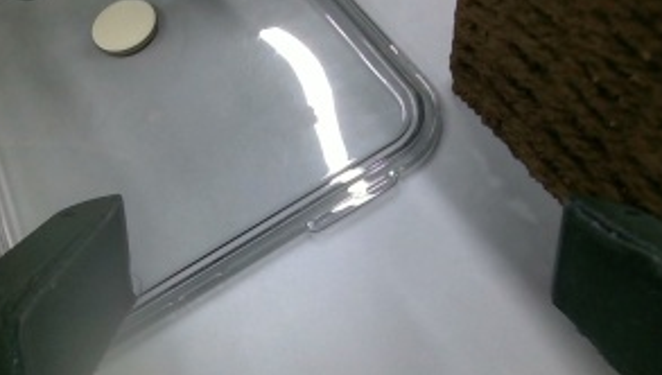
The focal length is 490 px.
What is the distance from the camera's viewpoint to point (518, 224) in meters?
0.190

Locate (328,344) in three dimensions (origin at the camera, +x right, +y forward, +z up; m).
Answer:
(-0.001, 0.179, -0.057)

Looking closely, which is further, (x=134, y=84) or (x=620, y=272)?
(x=134, y=84)

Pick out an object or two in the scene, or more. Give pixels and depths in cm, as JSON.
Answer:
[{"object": "disc", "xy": [125, 23], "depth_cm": 24.9}, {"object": "tray", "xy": [193, 118], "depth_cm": 22.6}]

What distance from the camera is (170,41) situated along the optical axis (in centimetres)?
24.7

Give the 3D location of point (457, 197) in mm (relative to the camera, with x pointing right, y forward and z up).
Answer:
(49, 197, -4)

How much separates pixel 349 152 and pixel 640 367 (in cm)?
14.6

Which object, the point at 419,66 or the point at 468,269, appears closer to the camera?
the point at 468,269

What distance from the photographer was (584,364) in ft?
0.554

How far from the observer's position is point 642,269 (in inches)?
2.87

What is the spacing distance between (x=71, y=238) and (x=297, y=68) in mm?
173

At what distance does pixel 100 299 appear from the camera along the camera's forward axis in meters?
0.077

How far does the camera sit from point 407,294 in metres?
0.184

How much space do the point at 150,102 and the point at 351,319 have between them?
140 mm

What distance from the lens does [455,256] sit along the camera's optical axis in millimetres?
188

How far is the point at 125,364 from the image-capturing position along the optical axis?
0.600 ft

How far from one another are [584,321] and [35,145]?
24.1 cm

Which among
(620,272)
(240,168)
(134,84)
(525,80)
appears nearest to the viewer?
(620,272)
